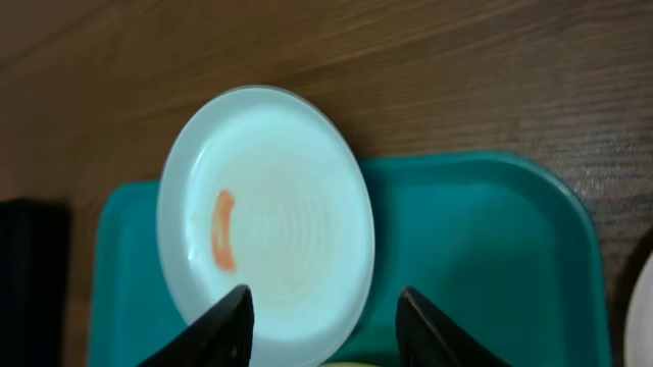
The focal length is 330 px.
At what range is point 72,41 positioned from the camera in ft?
1.451

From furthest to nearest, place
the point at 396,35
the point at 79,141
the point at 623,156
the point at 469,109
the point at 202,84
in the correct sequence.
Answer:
the point at 79,141 > the point at 202,84 > the point at 396,35 > the point at 469,109 > the point at 623,156

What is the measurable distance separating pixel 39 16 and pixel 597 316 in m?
0.733

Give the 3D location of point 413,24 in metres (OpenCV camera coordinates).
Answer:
(0.057, -0.100, 0.209)

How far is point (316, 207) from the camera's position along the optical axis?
0.216 metres

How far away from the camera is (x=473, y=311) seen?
0.175 meters

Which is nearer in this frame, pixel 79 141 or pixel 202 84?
pixel 202 84

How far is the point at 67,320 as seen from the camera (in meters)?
0.376

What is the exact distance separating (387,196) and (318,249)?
0.183 ft

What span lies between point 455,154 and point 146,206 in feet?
0.935

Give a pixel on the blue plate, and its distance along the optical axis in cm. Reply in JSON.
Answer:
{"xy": [267, 220], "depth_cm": 24.1}

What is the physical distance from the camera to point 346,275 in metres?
0.199

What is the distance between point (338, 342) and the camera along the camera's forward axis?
0.622 ft

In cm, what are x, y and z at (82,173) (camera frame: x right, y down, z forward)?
(-28.9, -1.0, 39.3)

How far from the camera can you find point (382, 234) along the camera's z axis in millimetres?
204

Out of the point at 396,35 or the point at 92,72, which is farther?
the point at 92,72

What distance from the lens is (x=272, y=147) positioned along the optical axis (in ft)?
0.762

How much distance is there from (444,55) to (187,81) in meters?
0.234
